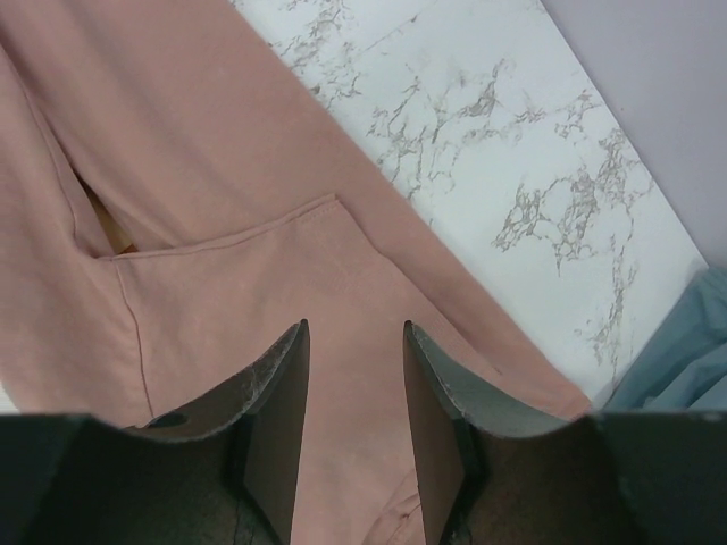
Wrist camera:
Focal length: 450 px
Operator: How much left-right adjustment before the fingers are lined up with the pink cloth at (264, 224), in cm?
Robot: Left 5.4 cm
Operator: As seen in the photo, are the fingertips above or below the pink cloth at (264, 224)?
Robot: Below
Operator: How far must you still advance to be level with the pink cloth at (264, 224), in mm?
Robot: Roughly 110 mm
